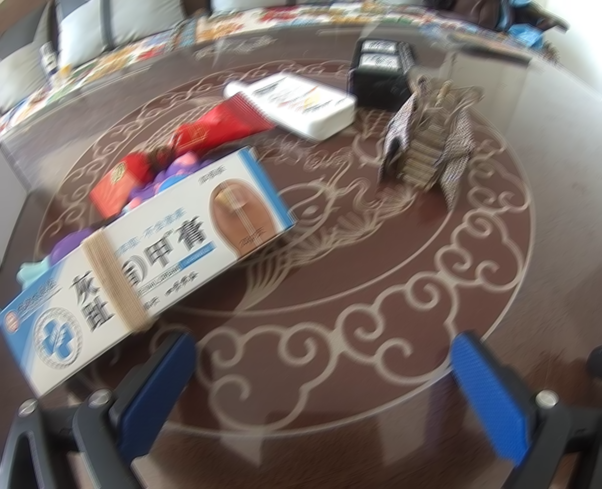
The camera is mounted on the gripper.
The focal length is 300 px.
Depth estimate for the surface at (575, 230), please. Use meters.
about 0.138 m
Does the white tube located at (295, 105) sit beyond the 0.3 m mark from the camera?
no
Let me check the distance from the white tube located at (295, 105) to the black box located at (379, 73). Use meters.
about 0.067 m
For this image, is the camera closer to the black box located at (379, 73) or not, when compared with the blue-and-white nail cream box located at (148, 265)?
no
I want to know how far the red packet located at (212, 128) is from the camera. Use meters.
about 0.170 m
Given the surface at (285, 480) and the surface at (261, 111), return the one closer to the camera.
the surface at (285, 480)
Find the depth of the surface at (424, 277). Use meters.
about 0.129 m
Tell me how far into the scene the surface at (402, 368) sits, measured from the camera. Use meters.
about 0.106 m
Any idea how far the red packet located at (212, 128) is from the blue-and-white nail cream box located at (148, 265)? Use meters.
about 0.102 m
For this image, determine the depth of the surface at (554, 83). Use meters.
about 0.308 m
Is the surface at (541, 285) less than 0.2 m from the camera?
yes
